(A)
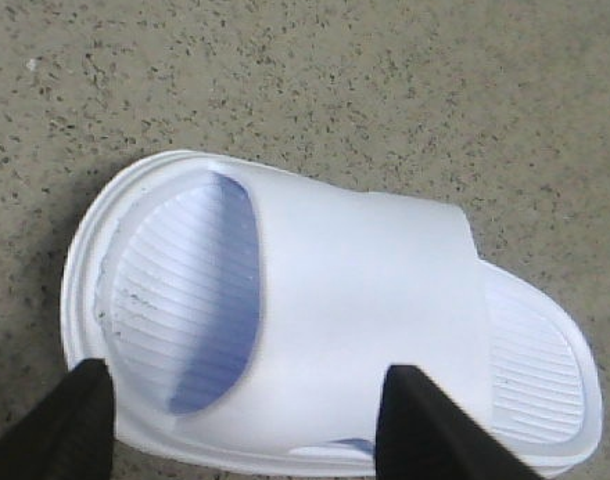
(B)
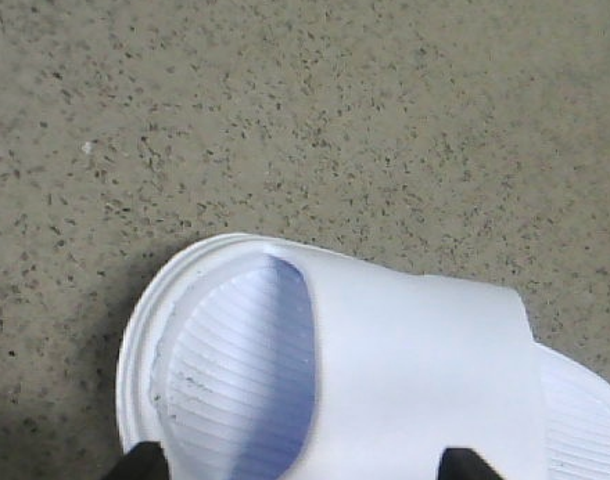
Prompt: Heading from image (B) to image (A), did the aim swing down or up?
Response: down

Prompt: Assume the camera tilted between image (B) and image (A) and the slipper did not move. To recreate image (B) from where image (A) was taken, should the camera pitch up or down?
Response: up

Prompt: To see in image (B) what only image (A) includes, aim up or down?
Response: down

